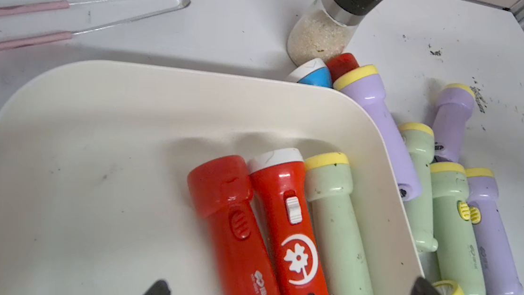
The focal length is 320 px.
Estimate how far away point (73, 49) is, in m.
0.272
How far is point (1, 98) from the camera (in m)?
0.233
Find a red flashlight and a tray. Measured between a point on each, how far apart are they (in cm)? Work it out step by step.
Red flashlight: at (219, 179), depth: about 22.3 cm
Tray: at (84, 226), depth: about 21.5 cm
Offset in the image plane: about 9.4 cm
Depth offset = 22.3 - 21.5 = 0.8 cm
Total distance = sqrt(offset in the image plane^2 + depth offset^2) = sqrt(9.4^2 + 0.8^2) = 9.4 cm
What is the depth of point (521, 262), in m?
0.375
